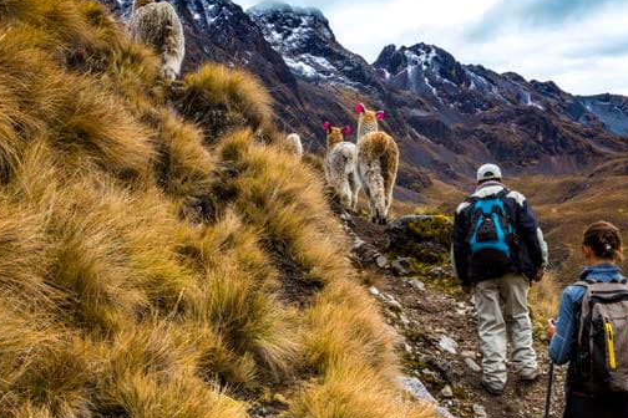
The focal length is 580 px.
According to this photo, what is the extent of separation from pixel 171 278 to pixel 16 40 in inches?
128

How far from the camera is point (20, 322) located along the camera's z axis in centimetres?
314

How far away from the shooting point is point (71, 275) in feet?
12.8

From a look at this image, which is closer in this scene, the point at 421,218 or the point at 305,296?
the point at 305,296

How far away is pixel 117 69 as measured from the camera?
26.7ft

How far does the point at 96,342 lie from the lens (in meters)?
3.52

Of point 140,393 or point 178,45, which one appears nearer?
point 140,393

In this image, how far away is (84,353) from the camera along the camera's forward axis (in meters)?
3.27

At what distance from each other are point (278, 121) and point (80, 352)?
32.9 feet

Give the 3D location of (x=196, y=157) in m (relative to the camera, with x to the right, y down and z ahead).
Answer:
(-1.32, -0.58, 7.15)

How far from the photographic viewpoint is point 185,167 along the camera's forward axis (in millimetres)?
6949

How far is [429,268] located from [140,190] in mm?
5929

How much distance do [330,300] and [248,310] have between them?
4.86 ft

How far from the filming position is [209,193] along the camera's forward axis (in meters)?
6.90

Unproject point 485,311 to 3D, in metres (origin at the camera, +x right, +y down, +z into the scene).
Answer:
(2.12, 1.27, 6.79)

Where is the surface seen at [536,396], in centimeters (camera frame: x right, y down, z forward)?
(277, 234, 669)

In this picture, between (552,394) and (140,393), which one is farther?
(552,394)

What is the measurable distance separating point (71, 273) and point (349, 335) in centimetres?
244

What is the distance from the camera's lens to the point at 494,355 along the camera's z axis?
6.67 m

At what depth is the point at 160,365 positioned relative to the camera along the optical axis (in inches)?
141

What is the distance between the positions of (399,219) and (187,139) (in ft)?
16.8

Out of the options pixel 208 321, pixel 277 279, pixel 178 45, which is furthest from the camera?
pixel 178 45

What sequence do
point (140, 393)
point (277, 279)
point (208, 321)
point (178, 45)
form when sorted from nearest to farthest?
point (140, 393), point (208, 321), point (277, 279), point (178, 45)
